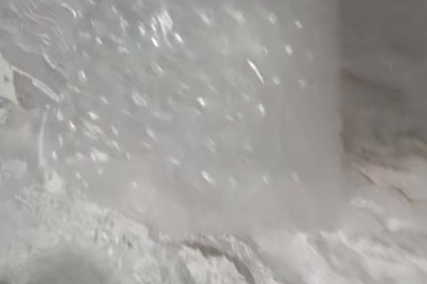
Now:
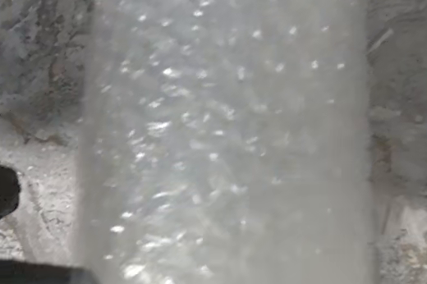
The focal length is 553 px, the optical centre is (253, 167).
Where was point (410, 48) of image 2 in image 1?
out of view
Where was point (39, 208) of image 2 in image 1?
out of view
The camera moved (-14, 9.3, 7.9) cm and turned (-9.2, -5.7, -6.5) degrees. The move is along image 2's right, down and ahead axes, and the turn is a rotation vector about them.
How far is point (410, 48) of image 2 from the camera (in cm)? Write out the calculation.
Same point in image 1: out of view, so can't triangulate
Depth by eye ≈ 20.5 cm
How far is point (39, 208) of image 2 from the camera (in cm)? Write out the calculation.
Same point in image 1: out of view, so can't triangulate
Depth by eye ≈ 26.7 cm
